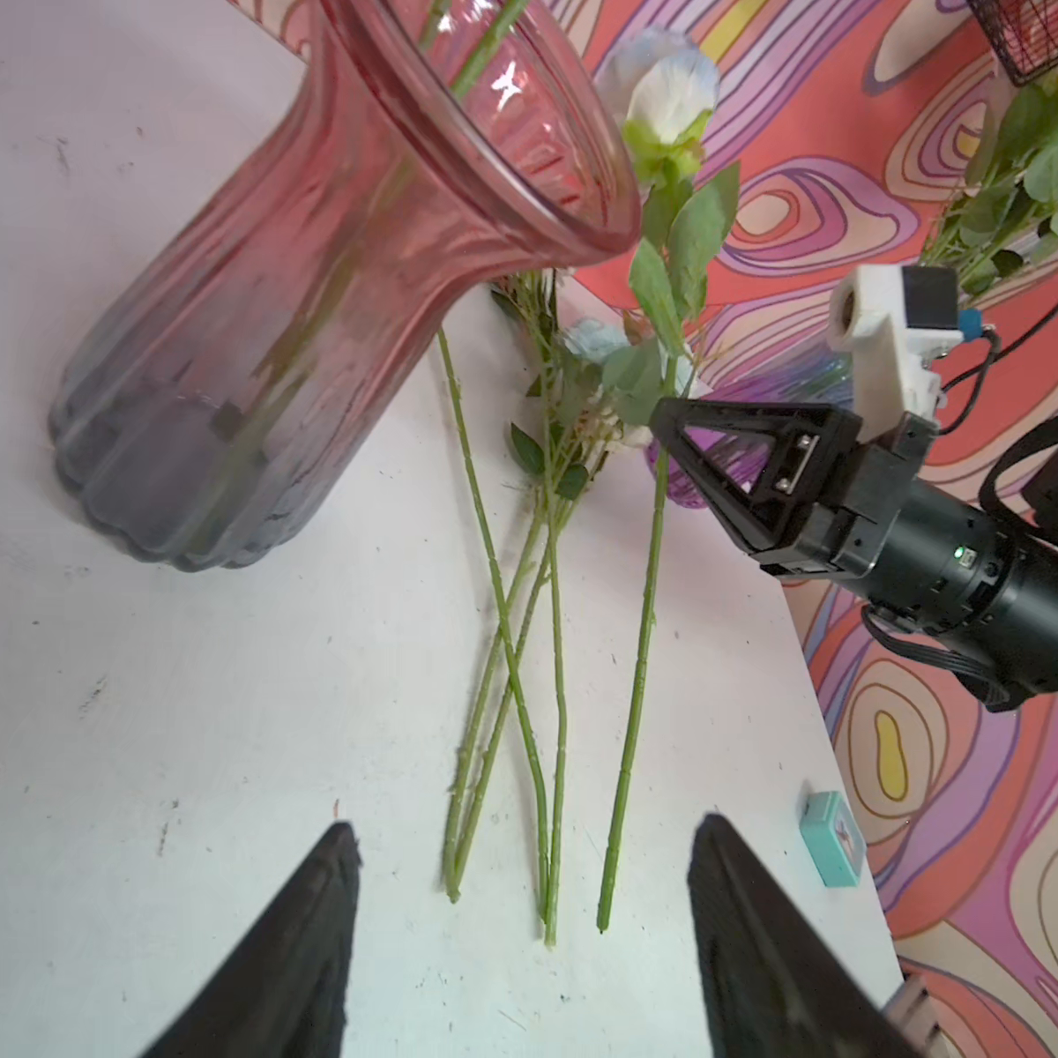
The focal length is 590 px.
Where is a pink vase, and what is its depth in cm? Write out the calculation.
Position in the image: (236, 372)
Opposite edges: (61, 477), (568, 41)
Size in pixels = sqrt((568 - 61)**2 + (477 - 41)**2) = 669 px
Physical size ~ 22.1 cm
Distance = focal length * physical size / size in pixels = 590 * 22.1 / 669 = 19.5 cm
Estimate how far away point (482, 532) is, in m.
0.390
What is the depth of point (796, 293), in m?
0.796
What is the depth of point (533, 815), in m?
0.341
